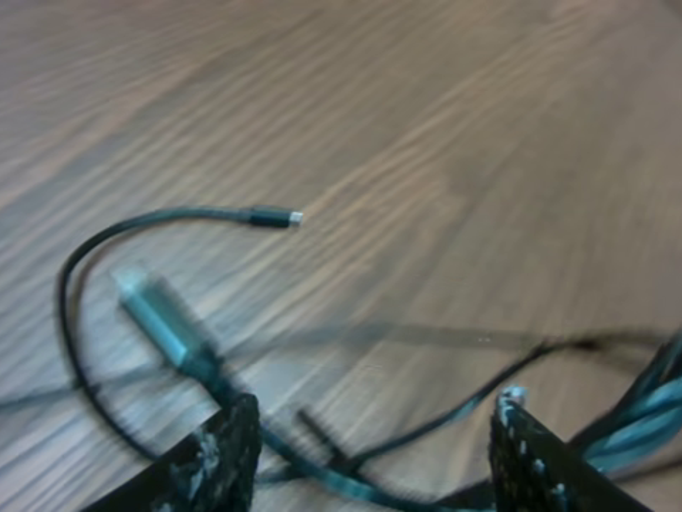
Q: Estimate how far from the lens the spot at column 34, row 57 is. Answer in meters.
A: I'd estimate 0.28 m.
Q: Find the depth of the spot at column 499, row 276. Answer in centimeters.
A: About 32 cm from the camera.
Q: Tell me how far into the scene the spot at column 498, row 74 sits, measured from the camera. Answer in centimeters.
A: The depth is 41 cm.
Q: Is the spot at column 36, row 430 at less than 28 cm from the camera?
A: Yes
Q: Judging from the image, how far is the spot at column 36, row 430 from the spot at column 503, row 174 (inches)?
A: Straight line: 13 in.
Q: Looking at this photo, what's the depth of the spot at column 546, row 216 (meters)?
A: About 0.36 m.
